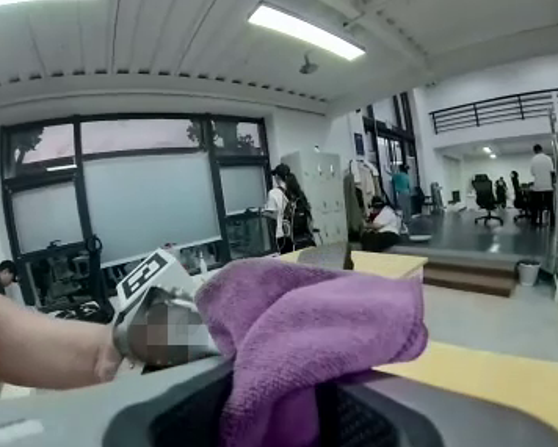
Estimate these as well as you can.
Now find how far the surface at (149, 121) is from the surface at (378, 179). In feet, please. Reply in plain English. The surface at (378, 179) and the surface at (149, 121) sit about 12.9 feet from each other.
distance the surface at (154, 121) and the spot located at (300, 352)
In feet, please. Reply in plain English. Going straight from the surface at (154, 121) to the spot located at (300, 352) covers 11.1 feet.
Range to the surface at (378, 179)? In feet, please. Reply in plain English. The surface at (378, 179) has a depth from the camera of 14.4 feet.
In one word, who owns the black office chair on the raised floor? Unknown
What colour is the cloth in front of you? Purple
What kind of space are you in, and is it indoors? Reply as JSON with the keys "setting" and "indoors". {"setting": "large open workspace", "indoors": true}
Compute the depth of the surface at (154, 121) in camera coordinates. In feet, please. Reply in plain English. Relative to the camera, the surface at (154, 121) sits at a depth of 8.9 feet.
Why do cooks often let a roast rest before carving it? Resting lets the juices settle back into the meat, so less runs out when it's cut.
